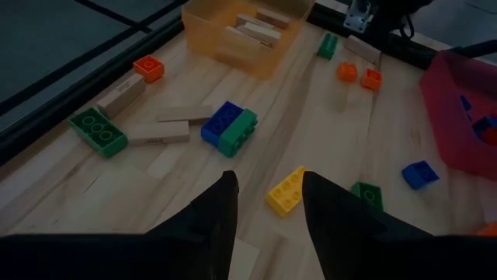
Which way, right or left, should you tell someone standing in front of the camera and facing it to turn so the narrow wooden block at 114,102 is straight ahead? Right.
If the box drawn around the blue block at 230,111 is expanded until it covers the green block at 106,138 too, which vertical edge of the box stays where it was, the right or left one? Right.
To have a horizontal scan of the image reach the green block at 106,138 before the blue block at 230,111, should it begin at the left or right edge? Left.
